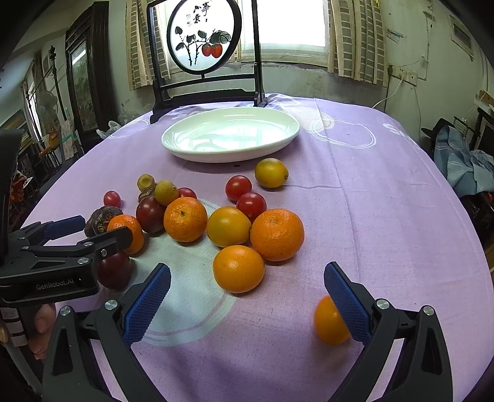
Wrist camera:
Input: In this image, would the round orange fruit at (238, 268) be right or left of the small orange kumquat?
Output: left
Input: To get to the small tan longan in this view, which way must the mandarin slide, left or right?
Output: left
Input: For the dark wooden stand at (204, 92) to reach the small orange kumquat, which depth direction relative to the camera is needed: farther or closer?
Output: closer
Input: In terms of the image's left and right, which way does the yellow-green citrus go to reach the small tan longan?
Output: left
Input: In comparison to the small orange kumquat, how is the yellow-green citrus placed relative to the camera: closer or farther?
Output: farther
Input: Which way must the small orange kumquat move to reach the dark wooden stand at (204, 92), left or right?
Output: left
